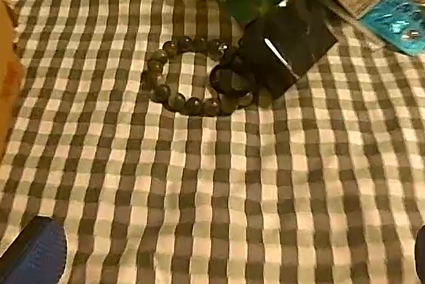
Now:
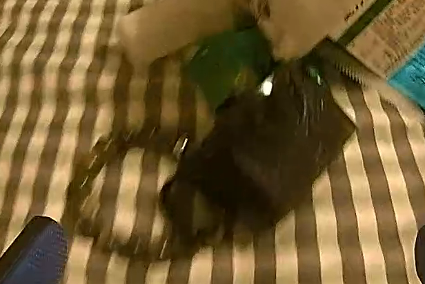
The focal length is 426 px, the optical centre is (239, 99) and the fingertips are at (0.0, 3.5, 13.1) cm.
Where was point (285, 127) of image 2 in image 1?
[296, 28]
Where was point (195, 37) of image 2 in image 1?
out of view
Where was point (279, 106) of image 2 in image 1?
[291, 17]
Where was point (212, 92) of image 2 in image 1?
[241, 18]
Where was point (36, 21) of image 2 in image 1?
out of view
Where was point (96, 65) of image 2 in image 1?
[157, 0]
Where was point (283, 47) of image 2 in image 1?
out of view
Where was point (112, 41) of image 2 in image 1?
out of view
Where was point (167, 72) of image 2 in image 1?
[209, 6]
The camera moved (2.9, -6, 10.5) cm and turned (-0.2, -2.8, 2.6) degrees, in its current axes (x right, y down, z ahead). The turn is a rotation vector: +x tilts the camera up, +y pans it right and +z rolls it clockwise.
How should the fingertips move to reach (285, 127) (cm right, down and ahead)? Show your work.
In image 1: (296, 28)
Lens distortion: small
Without the rotation = (296, 28) rotated by (0.2, 2.8, -2.6) degrees = (314, 23)
Parallax in y = 23 - 127 = -104 px
Pixels from centre = 23 - 99 = -76 px
Depth = (focal length * move down - pixels from centre * move ahead) / parallax = (426 * (-6) - (-76) * 10.5) / (-104) = (-2556 - (-798)) / (-104) = -1758 / (-104) = 16.9 cm
Right of the camera = (x - centre x) * depth / focal length = (285 - 239) * 16.9 / 426 = 1.8 cm
Down from the camera = (y - centre y) * depth / focal length = (127 - 99) * 16.9 / 426 = 1.1 cm
Offset = (right, down, depth) - fingertips = (1.8, 1.1, 16.9) - (0.0, 3.5, 13.1) = (1.8, -2.4, 3.8) cm
Would closing now pinch that exact spot? no
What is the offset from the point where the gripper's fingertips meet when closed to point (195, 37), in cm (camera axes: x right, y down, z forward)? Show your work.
In image 1: out of view, so can't triangulate
Estimated depth: about 24.2 cm
Right of the camera = (x - centre x) * depth / focal length = (195 - 239) * 24.2 / 426 = -2.5 cm
Down from the camera = (y - centre y) * depth / focal length = (37 - 99) * 24.2 / 426 = -3.5 cm
Offset = (right, down, depth) - fingertips = (-2.5, -3.5, 24.2) - (0.0, 3.5, 13.1) = (-2.5, -7.0, 11.1) cm
Would closing now pinch that exact spot? no
